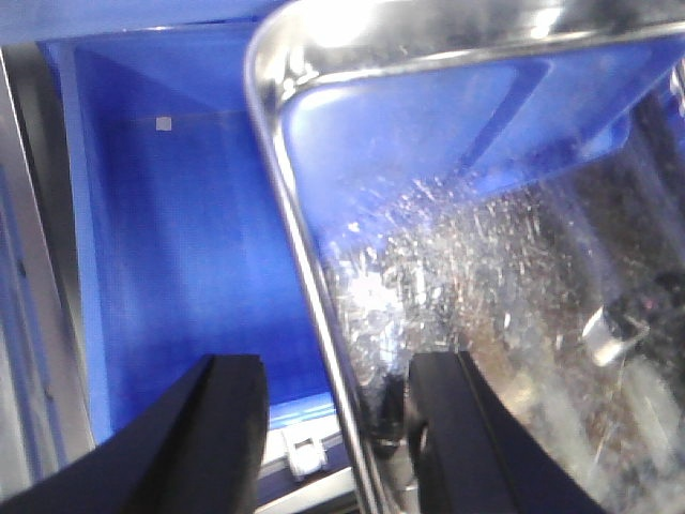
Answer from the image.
Query: Which is the far one, the spot at x=258, y=317 or the tray at x=482, y=245?
Result: the spot at x=258, y=317
Query: The spot at x=153, y=423 and the blue bin at x=183, y=237: which one is nearer to the camera?
Result: the spot at x=153, y=423
Query: What is the direct line distance between the spot at x=498, y=384 and the blue bin at x=183, y=237? I need it in mm.
Result: ~553 mm
Query: The spot at x=360, y=313 — depth? I need it in mm.
Result: ~152 mm
Query: If you measured from the camera, how much farther would the spot at x=591, y=469 be than the spot at x=447, y=465? I need it in mm.
Result: ~93 mm
